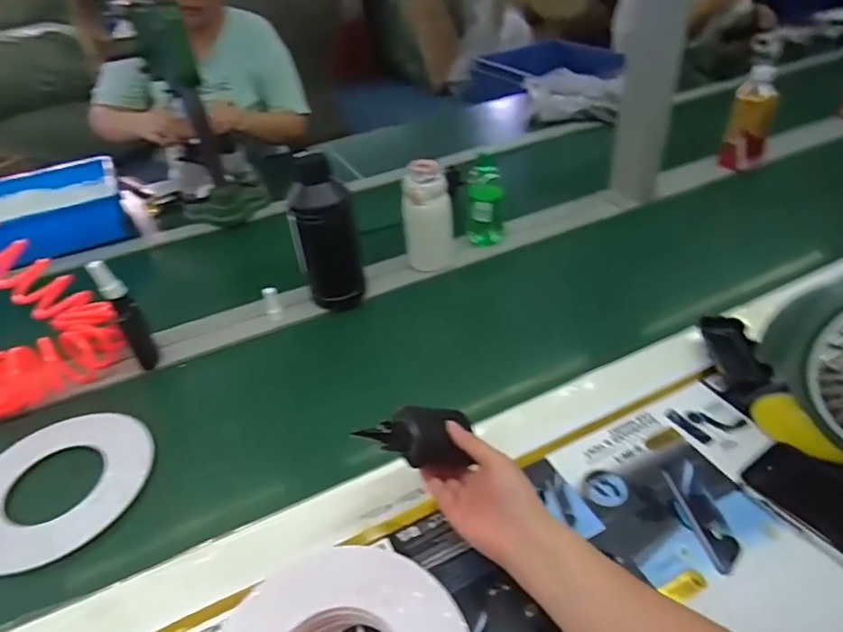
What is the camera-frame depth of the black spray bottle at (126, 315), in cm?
66.9
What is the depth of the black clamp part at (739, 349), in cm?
63.0
